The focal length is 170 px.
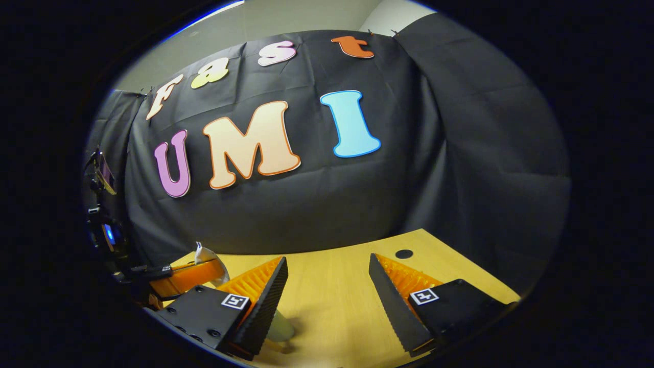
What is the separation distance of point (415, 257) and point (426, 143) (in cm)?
45.9

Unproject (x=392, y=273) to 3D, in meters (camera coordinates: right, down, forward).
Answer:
(0.049, 0.072, 0.100)

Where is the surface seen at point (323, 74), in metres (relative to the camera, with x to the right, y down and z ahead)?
(-0.015, -0.526, 0.518)

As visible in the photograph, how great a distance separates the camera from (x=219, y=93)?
19.05 inches

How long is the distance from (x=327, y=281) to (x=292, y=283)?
96mm

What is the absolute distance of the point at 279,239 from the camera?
1.841ft

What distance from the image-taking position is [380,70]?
1.661 feet

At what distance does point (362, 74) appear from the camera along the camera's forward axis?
51.4cm

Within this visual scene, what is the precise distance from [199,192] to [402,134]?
2.735 feet

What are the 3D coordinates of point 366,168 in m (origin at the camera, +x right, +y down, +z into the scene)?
(0.132, -0.076, 0.531)

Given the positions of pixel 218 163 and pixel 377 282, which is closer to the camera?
pixel 377 282

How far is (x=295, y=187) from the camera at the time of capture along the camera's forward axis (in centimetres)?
54.3

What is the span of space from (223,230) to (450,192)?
93.8 centimetres

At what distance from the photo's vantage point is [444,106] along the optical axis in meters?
0.469

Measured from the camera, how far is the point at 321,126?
53.3cm

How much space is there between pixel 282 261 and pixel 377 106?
2.016 feet

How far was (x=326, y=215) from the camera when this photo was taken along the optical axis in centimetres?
54.9

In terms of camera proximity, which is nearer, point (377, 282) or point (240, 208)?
point (377, 282)

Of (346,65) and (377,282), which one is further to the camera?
(346,65)

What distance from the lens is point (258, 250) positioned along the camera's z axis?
0.567 metres

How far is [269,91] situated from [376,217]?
67.9cm
